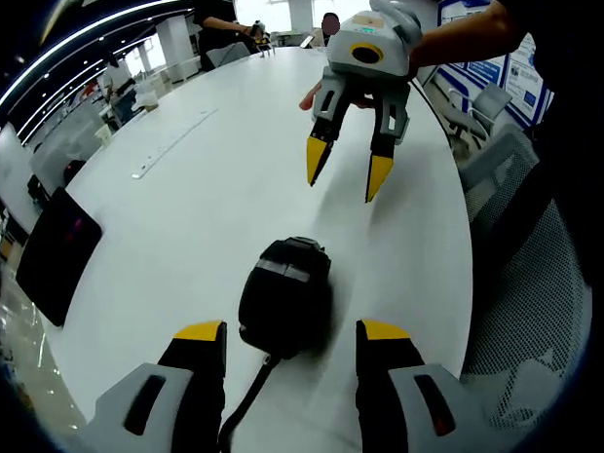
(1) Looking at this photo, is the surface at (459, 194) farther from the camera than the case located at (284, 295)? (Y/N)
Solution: Y.
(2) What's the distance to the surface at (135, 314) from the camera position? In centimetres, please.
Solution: Looks like 17.9 cm.
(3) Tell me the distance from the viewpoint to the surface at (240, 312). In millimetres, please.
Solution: Approximately 112 mm.
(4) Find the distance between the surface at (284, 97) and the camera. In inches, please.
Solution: Around 18.8 in.
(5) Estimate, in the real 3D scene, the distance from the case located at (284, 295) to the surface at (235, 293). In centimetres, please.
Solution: Estimated: 11.0 cm.
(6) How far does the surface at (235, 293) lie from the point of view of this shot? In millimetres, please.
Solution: 200 mm or so.
